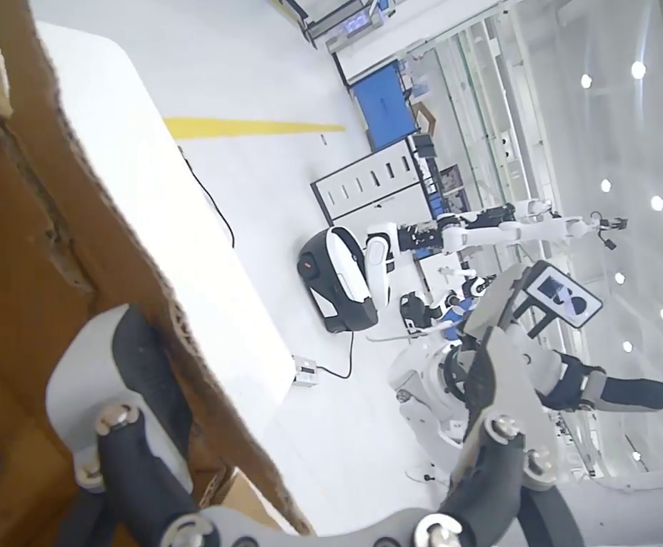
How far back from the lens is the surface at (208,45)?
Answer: Its depth is about 209.8 centimetres.
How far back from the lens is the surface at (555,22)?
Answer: Its depth is about 585.6 centimetres.
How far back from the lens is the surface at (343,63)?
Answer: Its depth is about 573.6 centimetres.
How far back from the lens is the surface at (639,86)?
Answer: Its depth is about 514.1 centimetres.
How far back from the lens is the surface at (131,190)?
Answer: Its depth is about 41.4 centimetres.
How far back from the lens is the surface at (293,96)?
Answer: Its depth is about 334.2 centimetres.
